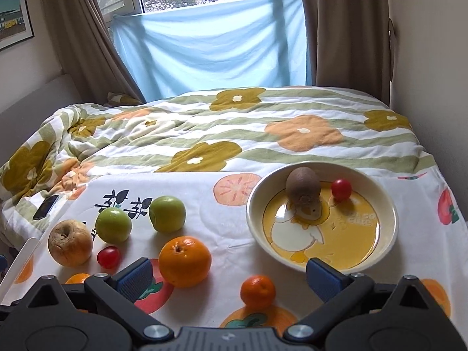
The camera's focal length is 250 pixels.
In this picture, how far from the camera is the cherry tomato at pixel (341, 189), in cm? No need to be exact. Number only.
32

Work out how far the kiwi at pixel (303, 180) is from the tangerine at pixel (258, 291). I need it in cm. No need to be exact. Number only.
17

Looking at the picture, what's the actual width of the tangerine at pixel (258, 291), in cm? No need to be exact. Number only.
4

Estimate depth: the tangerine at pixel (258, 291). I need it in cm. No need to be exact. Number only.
23

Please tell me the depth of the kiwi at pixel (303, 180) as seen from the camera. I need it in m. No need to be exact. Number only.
0.32

